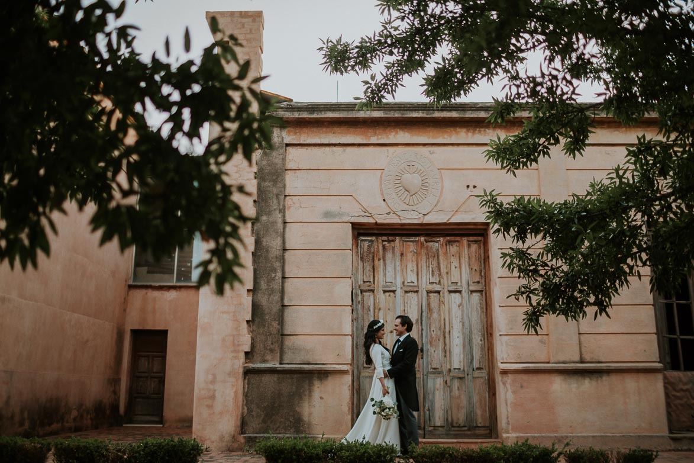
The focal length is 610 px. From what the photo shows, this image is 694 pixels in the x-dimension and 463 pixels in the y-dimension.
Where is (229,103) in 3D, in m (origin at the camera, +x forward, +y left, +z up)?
(3.33, 0.64, 0.70)

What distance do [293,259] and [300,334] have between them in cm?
123

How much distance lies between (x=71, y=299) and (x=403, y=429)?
8.48 meters

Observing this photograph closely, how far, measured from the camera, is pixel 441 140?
10.4 metres

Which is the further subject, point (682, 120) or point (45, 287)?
point (45, 287)

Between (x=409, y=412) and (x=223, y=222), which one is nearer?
(x=223, y=222)

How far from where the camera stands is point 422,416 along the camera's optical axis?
32.3 feet

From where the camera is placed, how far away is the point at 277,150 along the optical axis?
1048cm

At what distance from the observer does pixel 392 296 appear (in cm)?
1017

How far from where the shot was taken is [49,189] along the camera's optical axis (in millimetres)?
3043

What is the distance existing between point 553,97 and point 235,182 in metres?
6.24

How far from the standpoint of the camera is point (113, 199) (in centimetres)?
338

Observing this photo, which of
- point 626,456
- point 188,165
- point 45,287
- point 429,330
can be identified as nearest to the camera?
point 188,165

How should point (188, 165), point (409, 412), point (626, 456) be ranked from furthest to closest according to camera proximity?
point (409, 412) → point (626, 456) → point (188, 165)

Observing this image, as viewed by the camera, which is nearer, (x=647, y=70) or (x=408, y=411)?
(x=647, y=70)

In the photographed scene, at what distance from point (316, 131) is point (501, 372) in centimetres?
500

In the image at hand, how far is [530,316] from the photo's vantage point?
257 inches

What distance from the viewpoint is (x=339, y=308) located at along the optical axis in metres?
9.88

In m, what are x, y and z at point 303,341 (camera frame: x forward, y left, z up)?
(9.80, 0.70, -1.76)

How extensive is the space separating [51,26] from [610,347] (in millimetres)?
9063

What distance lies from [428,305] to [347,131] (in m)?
3.27

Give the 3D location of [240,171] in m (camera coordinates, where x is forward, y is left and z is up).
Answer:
(10.48, 1.83, 1.02)

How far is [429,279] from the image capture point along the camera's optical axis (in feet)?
33.6
